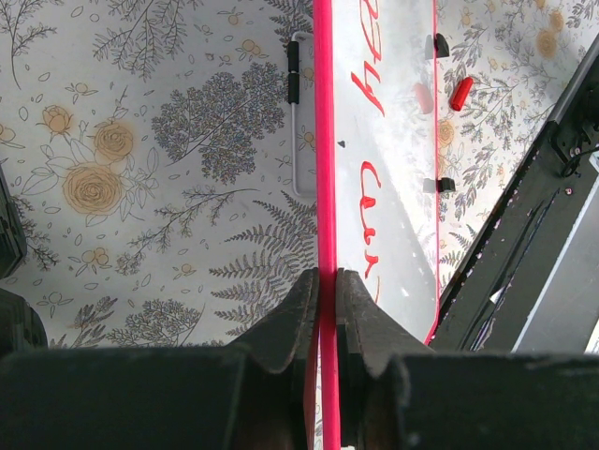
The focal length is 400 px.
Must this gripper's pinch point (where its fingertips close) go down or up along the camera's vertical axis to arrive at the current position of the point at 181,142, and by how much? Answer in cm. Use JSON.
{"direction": "up", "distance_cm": 8.9}

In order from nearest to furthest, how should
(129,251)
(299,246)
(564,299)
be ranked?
(129,251) → (299,246) → (564,299)

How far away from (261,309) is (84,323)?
139 mm

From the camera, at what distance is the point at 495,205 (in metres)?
0.477

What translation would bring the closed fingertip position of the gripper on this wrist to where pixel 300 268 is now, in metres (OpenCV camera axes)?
(-0.010, 0.021, 0.236)

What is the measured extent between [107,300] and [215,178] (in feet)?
0.423

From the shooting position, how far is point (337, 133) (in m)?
0.147

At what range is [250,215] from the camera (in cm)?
36.7

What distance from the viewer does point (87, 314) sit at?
32.3cm

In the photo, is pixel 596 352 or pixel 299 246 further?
pixel 596 352

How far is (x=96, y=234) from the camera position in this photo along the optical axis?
325mm

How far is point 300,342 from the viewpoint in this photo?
80 millimetres

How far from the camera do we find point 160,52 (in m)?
0.339

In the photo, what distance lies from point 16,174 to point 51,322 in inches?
4.34

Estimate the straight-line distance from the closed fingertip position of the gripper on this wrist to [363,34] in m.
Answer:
0.112

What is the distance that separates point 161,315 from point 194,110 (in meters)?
0.173

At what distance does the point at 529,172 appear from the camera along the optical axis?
0.494 m

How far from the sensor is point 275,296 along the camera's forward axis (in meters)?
0.376

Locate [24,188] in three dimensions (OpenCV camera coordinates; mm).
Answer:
(-197, -26, 309)

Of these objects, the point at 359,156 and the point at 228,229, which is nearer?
the point at 359,156

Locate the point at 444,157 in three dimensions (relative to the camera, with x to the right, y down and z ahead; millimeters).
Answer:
(166, -77, 446)

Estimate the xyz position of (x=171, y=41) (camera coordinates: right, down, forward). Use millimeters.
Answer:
(-104, -151, 342)

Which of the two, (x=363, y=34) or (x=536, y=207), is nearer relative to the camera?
(x=363, y=34)

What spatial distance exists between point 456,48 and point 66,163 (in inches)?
16.20

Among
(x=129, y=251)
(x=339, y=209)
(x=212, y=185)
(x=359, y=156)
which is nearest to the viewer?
(x=339, y=209)

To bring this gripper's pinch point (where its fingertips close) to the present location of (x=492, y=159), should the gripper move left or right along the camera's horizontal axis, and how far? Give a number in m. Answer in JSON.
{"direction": "right", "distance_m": 0.225}

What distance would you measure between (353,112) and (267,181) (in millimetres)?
213
